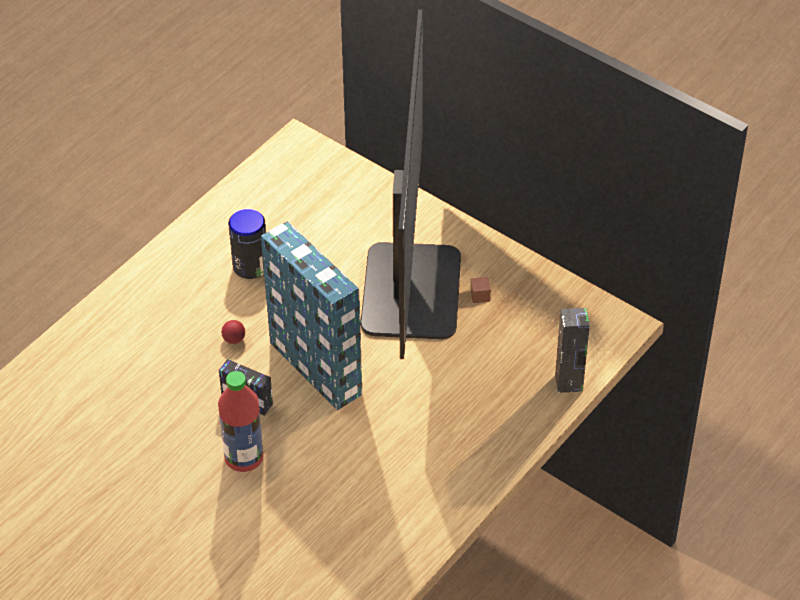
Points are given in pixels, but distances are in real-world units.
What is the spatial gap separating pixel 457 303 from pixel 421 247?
0.148 metres

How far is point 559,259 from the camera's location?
12.901 feet

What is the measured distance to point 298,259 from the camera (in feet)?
10.811

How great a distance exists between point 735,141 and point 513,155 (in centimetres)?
54.3

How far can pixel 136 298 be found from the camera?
142.14 inches

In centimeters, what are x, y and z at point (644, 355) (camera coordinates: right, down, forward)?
(47.9, 10.9, 395.0)

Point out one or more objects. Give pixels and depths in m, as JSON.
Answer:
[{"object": "ball", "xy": [233, 331], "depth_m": 3.509}, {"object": "can", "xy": [247, 242], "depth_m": 3.561}]

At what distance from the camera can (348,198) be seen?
3770 millimetres

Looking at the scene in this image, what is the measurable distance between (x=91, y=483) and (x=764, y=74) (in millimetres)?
2594

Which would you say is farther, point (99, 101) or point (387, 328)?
point (99, 101)

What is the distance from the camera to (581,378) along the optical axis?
3.438 meters

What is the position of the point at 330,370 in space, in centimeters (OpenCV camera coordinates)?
(-11.6, 11.8, 337.7)

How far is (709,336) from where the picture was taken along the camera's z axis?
3800 millimetres

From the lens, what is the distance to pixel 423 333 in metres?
3.540

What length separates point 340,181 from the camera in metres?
3.799

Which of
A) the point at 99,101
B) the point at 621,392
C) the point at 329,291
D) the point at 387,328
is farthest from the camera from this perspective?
the point at 99,101

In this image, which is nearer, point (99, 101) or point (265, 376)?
point (265, 376)

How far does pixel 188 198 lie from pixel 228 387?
1.838m
